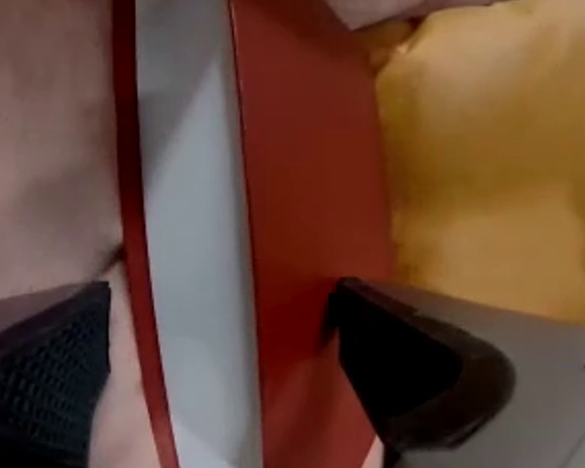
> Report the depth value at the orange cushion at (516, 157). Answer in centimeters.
20.9
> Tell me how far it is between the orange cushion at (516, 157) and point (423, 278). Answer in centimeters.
11.1
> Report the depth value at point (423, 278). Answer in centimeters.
24.2
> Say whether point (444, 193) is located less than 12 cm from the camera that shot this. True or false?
False.
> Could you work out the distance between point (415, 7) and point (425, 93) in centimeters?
7.1
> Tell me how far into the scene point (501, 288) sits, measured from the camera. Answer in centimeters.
23.1
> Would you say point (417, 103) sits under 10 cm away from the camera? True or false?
False.
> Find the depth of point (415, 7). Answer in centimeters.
19.3
